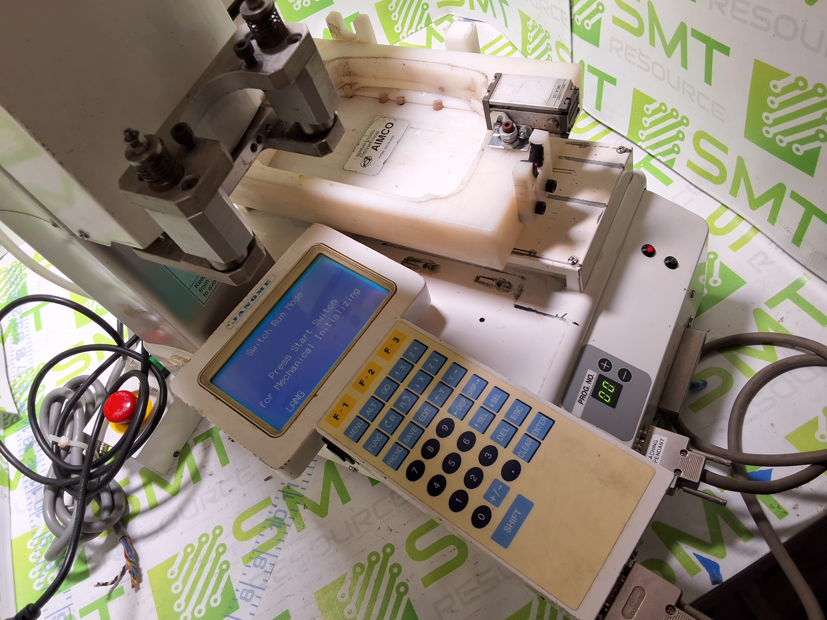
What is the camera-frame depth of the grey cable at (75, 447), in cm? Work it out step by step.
Edge pixels: (77, 376), (85, 540)
Actual size parallel to the image plane ≈ 14.7 cm
Size in the image = √((85 - 77)² + (540 - 376)²) = 164 px
Focal length ≈ 670 px
Depth = focal length · actual size / size in the image = 670 · 14.7 / 164 = 60.1 cm
